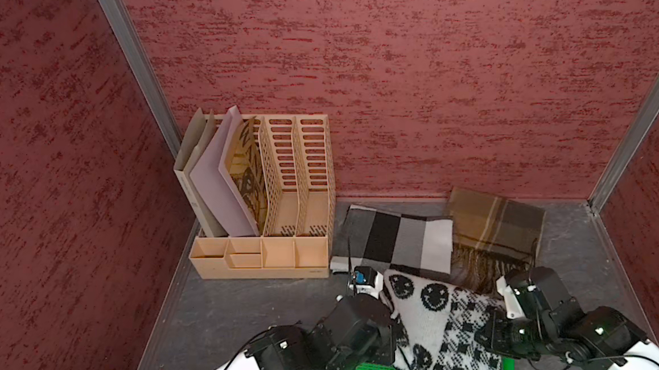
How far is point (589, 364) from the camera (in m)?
0.51
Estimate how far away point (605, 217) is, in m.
1.25
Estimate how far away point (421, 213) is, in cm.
120.8
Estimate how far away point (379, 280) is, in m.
0.66
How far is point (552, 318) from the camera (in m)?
0.56
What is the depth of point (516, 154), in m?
1.14
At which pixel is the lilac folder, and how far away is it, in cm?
(229, 212), 101.2 cm
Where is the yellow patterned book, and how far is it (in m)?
(244, 169), 1.012 m
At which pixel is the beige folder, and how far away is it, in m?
(209, 227), 0.993 m
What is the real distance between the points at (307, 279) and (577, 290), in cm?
68.7
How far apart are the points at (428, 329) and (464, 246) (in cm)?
35.4
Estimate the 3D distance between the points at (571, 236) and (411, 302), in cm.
58.7
